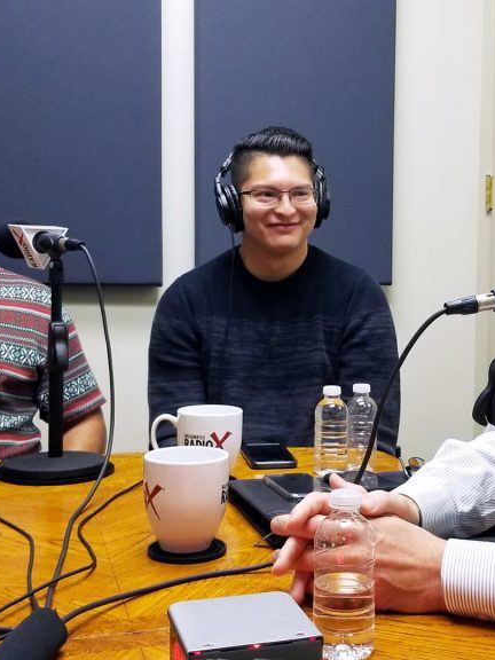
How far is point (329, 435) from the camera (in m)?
1.898
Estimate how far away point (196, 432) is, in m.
1.412
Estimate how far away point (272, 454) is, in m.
1.604
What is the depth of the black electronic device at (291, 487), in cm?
129.9
